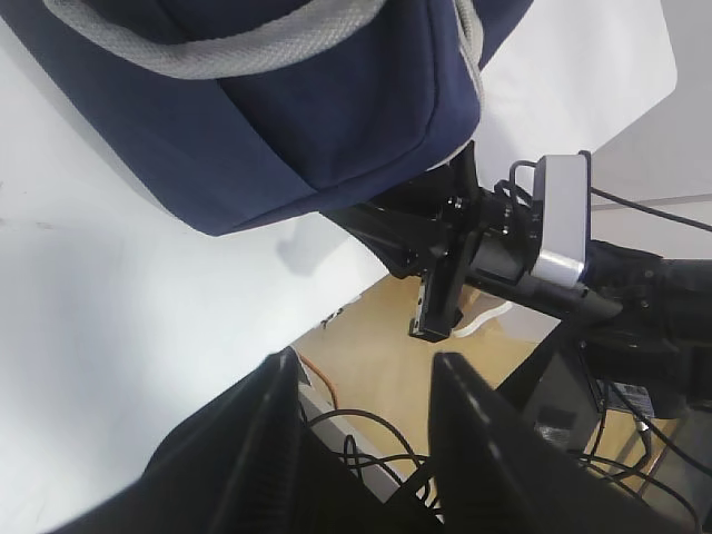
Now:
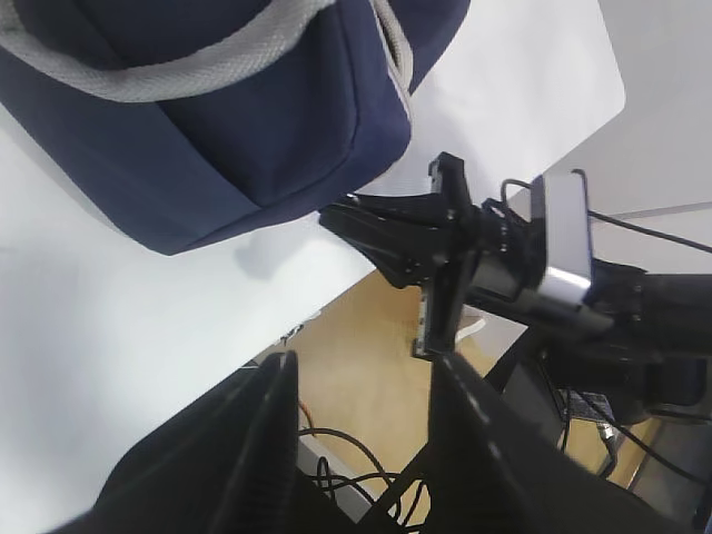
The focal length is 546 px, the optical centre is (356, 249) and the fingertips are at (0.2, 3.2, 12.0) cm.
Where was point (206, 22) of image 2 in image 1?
out of view
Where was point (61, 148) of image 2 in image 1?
[111, 124]
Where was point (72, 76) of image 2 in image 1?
[130, 50]
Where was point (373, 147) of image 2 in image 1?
[445, 130]
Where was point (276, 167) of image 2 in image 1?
[337, 149]
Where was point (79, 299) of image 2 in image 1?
[124, 279]
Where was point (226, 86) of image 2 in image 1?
[294, 63]
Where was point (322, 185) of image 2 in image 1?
[388, 169]
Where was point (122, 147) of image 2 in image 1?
[176, 125]
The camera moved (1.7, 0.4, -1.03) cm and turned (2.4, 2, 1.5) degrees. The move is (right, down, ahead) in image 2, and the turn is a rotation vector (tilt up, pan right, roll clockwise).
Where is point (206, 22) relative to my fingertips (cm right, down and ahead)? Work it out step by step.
Match in image 1: out of view, so can't triangulate
Depth by eye ≈ 19.1 cm
Right of the camera = (x − centre x) × depth ÷ focal length = (206 − 356) × 19.1 ÷ 546 = -5.2 cm
Down from the camera = (y − centre y) × depth ÷ focal length = (22 − 249) × 19.1 ÷ 546 = -7.9 cm
From the fingertips = (right, down, depth) − fingertips = (-5.2, -7.9, 19.1) − (0.2, 3.2, 12.0) = (-5.4, -11.1, 7.1) cm
Between the fingers? no
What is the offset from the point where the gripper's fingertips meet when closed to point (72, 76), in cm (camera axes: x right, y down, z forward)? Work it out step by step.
Match in image 1: (130, 50)
Lens distortion: small
Corrected for the turn = (130, 50) rotated by (-2.4, -2, -1.5) degrees = (106, 79)
Shift in x = 106 − 72 = 34 px
Pixels from centre = 106 − 356 = -250 px
Depth = (focal length × move right − pixels from centre × move ahead) ÷ shift = (546 × 1.7 − (-250) × (-1.03)) ÷ 34 = (928.2 − 257.5) ÷ 34 = 670.7 ÷ 34 = 19.7 cm
Right of the camera ≈ -10.1 cm
Down from the camera ≈ -6.2 cm
From the fingertips = (right, down, depth) − fingertips = (-10.1, -6.2, 19.7) − (0.2, 3.2, 12.0) = (-10.3, -9.4, 7.7) cm
Between the fingers? no
